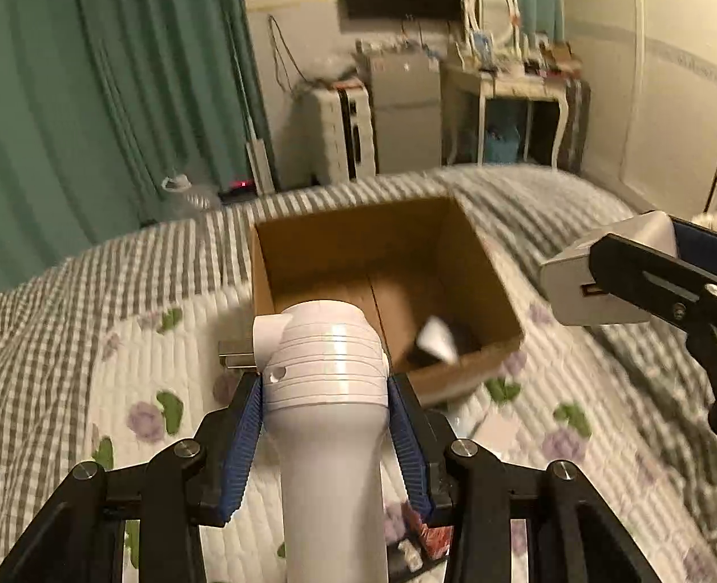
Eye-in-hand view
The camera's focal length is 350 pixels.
- The point at (107, 140) is less than 0.96 meters from camera, true?
- No
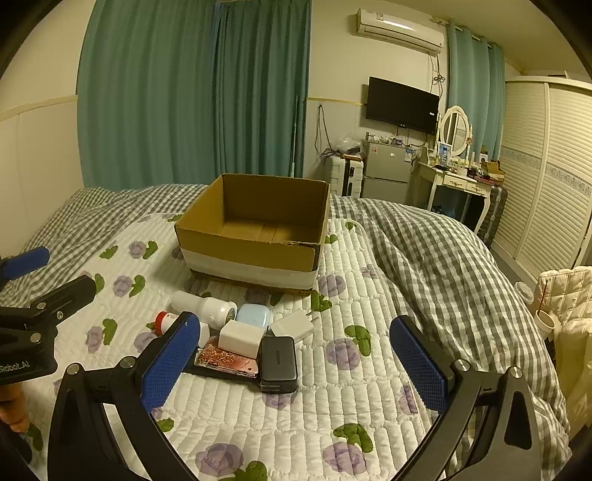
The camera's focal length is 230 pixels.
- The point at (359, 76) is less than 3.2 meters from camera, true?
- Yes
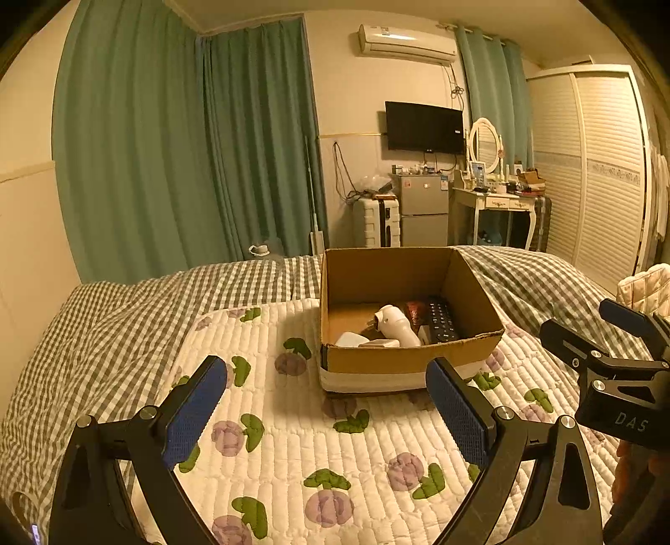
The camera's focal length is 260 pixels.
- The point at (292, 341) is less than 0.9 meters from camera, true?
- Yes
